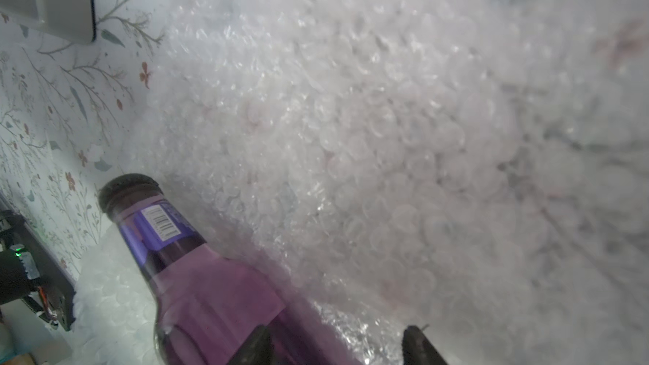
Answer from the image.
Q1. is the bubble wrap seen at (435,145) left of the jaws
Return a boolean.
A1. false

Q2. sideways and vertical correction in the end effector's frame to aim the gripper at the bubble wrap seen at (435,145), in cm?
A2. 3.5 to the right, then 6.5 up

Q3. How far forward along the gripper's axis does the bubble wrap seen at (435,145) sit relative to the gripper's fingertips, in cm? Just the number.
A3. 2.6

